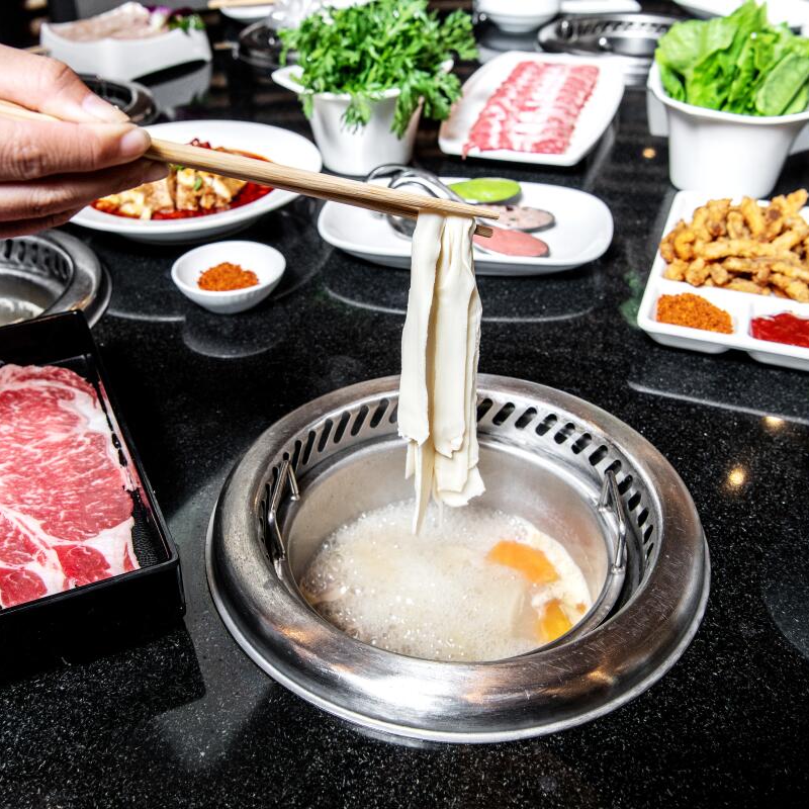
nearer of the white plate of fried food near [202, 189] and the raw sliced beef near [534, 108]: white plate of fried food
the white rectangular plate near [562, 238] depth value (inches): 31.4
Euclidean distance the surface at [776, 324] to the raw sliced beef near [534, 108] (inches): 16.0
